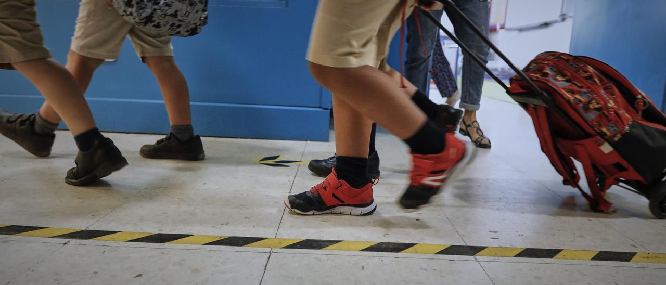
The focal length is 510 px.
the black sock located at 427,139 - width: 0.3 ft
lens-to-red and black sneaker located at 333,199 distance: 4.1 ft
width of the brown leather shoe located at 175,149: 0.3 ft
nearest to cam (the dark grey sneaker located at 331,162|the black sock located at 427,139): the black sock
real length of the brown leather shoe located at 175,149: 0.7 ft
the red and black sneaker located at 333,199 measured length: 0.7 ft
